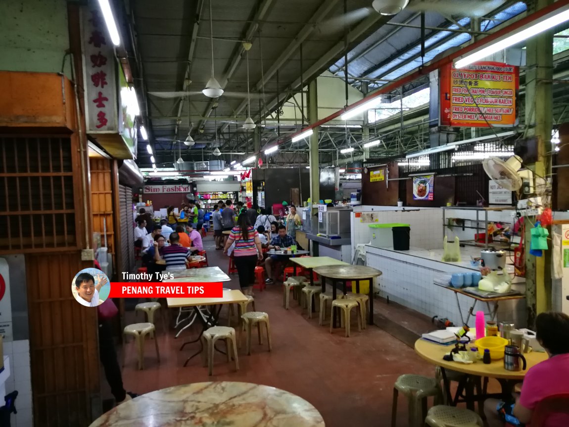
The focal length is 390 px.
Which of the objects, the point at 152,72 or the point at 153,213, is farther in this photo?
the point at 153,213

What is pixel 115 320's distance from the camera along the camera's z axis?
5758 mm

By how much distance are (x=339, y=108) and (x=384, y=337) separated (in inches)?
371

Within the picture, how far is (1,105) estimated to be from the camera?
321cm

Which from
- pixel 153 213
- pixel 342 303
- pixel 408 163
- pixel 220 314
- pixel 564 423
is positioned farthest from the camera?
pixel 153 213

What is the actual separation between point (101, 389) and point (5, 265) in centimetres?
156

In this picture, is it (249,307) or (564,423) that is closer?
(564,423)

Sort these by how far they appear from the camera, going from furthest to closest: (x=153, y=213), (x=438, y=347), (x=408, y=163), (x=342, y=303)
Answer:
(x=153, y=213) > (x=408, y=163) > (x=342, y=303) > (x=438, y=347)

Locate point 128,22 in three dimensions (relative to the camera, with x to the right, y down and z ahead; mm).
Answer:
(-2232, -2744, 5586)

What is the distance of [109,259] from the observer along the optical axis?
5605 millimetres

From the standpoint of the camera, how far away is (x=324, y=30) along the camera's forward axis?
23.7ft

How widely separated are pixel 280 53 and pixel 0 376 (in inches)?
296

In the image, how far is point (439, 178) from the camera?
10727mm

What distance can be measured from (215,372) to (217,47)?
6.24 meters

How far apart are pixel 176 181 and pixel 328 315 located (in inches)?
680

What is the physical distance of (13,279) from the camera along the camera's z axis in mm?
3479

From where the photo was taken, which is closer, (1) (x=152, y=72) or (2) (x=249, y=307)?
(2) (x=249, y=307)

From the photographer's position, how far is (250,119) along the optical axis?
9.02 meters

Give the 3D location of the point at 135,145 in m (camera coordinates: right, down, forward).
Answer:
(-2.38, -1.09, 6.23)

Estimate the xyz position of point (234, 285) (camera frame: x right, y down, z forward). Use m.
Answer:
(-1.18, 1.70, 9.27)

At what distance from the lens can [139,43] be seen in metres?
7.49

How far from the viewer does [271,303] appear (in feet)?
25.3

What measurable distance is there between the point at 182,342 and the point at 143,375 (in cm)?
107
